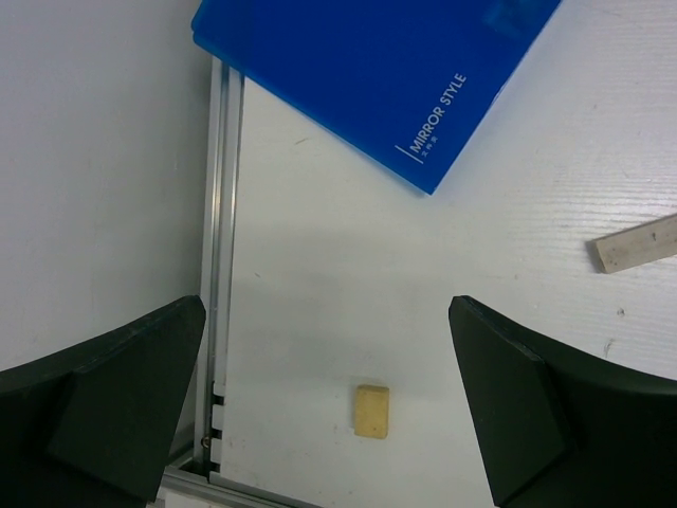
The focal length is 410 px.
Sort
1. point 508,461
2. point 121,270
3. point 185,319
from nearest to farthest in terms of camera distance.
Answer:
point 508,461
point 185,319
point 121,270

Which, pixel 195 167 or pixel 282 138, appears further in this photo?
pixel 195 167

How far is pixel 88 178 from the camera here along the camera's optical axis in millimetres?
316

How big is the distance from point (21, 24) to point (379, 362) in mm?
322

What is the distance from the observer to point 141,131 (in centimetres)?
35.7

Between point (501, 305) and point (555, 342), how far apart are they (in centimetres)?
17.0

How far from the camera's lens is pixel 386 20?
0.878 ft

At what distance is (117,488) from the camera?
0.094 meters

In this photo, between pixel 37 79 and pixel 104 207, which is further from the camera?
pixel 104 207

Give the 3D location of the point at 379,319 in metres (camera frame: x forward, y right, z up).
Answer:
(0.285, 0.026, -0.041)

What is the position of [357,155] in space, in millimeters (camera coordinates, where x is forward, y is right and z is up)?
(286, 11, 72)

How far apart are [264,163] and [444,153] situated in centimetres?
13.3

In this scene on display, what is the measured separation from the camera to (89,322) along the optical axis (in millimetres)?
329

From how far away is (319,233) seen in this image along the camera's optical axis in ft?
0.974

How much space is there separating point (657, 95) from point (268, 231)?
0.841ft

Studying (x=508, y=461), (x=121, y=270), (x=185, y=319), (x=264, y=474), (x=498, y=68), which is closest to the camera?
(x=508, y=461)

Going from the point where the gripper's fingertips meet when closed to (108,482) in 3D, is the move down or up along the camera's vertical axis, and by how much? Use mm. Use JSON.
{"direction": "down", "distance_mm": 33}

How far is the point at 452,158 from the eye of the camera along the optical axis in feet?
0.818

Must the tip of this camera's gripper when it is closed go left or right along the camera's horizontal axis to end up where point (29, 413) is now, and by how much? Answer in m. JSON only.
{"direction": "left", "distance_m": 0.046}

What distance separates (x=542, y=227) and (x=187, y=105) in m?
0.339

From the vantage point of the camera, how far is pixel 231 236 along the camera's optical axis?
1.079 feet

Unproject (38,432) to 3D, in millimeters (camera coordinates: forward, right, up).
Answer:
(70, -52, -30)

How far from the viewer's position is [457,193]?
26.6 cm

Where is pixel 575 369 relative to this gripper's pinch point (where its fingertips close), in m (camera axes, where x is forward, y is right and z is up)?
(-0.071, 0.051, -0.005)

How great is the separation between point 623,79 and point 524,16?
0.068 meters

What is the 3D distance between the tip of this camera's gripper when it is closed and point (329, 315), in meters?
0.149

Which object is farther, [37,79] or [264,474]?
[264,474]
